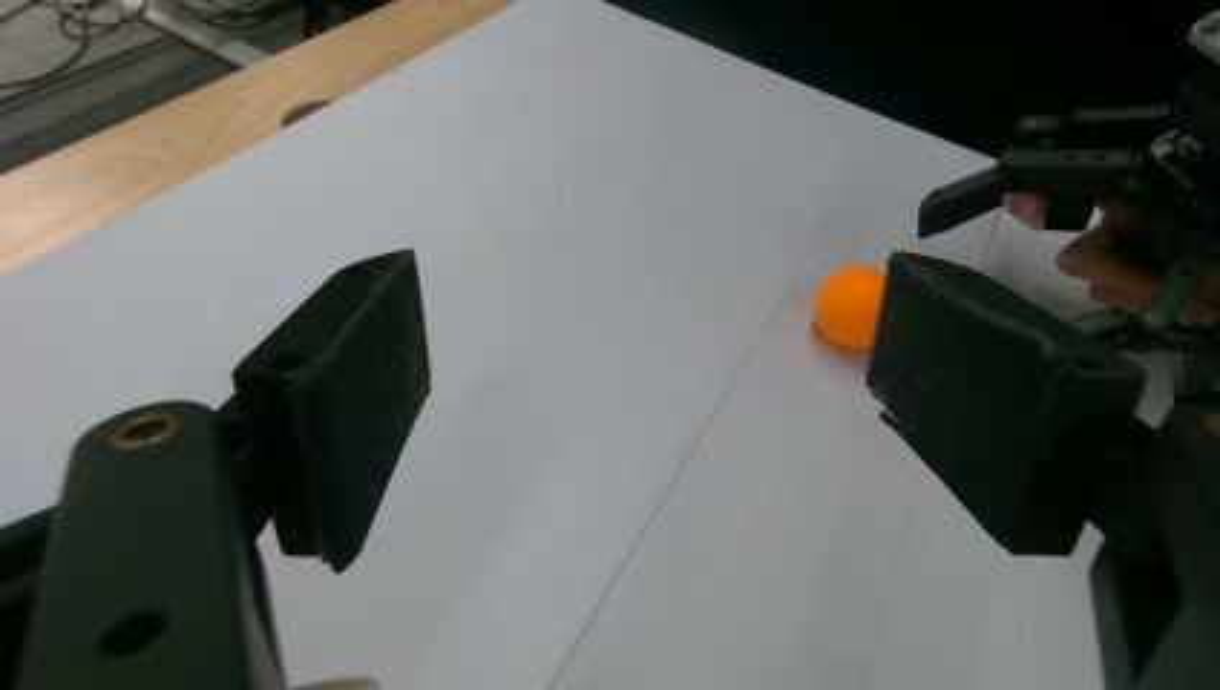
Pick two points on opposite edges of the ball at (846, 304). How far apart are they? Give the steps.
Physical size ~ 4.2 cm
Endpoints: (836, 350), (856, 266)
Size in pixels = sqrt((856 - 836)**2 + (350 - 266)**2) = 86 px
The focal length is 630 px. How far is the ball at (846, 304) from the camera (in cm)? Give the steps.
Depth = focal length * physical size / size in pixels = 630 * 4.2 / 86 = 30.8 cm
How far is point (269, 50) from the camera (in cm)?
164.6
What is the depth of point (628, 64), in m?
0.471
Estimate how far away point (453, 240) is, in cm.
32.8
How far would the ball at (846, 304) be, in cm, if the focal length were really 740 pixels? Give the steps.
Depth = focal length * physical size / size in pixels = 740 * 4.2 / 86 = 36.1 cm
